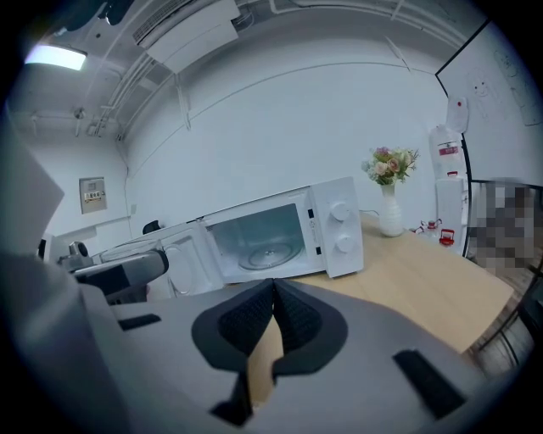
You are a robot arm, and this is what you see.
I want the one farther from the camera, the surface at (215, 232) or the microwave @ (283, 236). microwave @ (283, 236)
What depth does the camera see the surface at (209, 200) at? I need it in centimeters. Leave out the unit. 124.9
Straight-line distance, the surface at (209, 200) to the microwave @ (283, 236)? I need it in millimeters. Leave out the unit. 994
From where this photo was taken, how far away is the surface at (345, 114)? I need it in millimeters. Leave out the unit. 831
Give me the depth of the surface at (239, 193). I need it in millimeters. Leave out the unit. 1165
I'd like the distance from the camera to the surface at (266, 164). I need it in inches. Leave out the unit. 41.8
